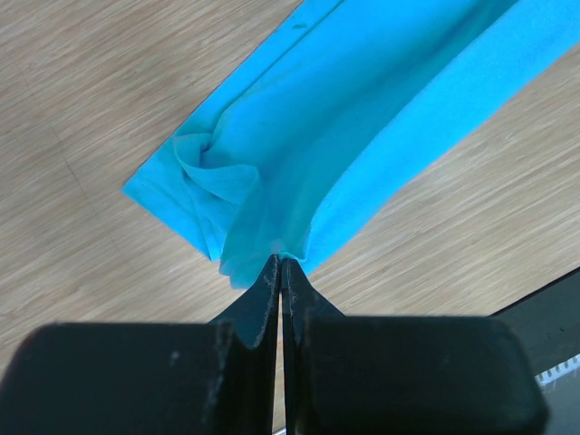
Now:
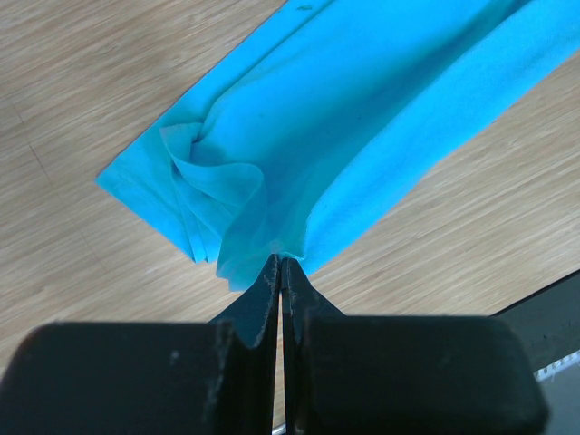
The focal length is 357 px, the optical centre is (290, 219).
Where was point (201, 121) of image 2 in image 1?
[210, 132]
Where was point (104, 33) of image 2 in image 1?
[126, 61]
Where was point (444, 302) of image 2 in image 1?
[453, 295]
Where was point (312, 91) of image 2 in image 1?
[311, 100]
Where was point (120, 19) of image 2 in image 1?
[139, 48]
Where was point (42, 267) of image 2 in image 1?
[77, 269]
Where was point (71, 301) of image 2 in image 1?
[103, 299]
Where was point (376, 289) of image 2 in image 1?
[384, 284]
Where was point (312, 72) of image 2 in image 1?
[309, 82]
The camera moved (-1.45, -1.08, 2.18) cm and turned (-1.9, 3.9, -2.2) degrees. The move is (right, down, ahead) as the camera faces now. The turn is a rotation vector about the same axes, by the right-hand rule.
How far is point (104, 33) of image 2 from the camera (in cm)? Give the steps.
Same point in image 1: (126, 61)
Lens distortion: small
Without the rotation = (126, 61) rotated by (1.9, -3.9, 2.2) degrees = (99, 34)
Shift in x = 99 - 104 = -5 px, too small to triangulate
Depth by eye ~ 21.6 cm
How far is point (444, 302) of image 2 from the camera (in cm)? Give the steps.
Same point in image 1: (453, 295)
Lens distortion: small
Without the rotation = (453, 295) rotated by (1.9, -3.9, 2.2) degrees = (421, 286)
Shift in x = 421 - 444 = -23 px
Pixels from centre = 421 - 290 = 131 px
Depth = (focal length * move right - pixels from centre * move ahead) / shift = (357 * (-1.45) - 131 * 2.18) / (-23) = (-517.65 - 285.58) / (-23) = -803.23 / (-23) = 34.9 cm
